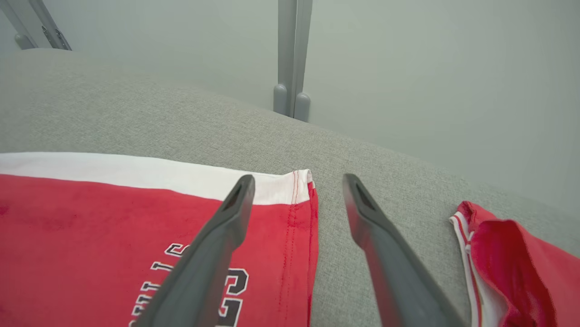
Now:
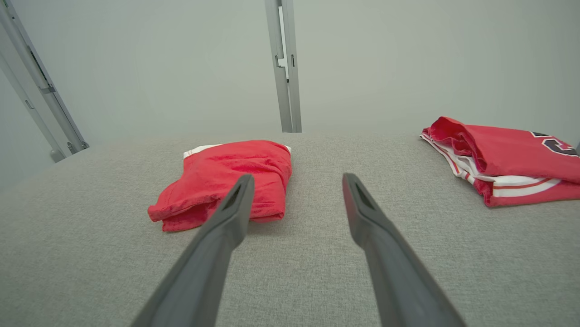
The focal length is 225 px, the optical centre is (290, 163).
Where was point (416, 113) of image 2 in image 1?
[474, 119]
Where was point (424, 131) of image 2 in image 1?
[463, 207]
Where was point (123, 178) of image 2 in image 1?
out of view
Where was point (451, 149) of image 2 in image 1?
[495, 309]
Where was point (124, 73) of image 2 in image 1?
out of view
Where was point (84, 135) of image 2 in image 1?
[58, 21]
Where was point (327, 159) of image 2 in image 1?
hidden
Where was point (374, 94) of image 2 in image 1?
[421, 69]
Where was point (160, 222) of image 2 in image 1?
out of view
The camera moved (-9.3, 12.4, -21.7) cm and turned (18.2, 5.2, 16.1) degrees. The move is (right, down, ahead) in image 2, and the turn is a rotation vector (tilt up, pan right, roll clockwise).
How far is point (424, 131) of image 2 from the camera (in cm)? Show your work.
Match in image 1: (463, 207)
Lens distortion: small
With the camera's turn undone = (463, 207) rotated by (-18.2, -5.2, -16.1) degrees = (460, 231)
Disparity in y = 231 - 131 = 100 px
Pixels from centre = 231 - 163 = 68 px
Depth = (focal length * move down - pixels from centre * move ahead) / disparity = (225 * 12.4 - 68 * (-21.7)) / 100 = (2790 - (-1475.6)) / 100 = 4265.6 / 100 = 42.7 cm
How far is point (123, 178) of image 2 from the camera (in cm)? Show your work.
Match in image 1: out of view, so can't triangulate
Depth ~ 38.4 cm
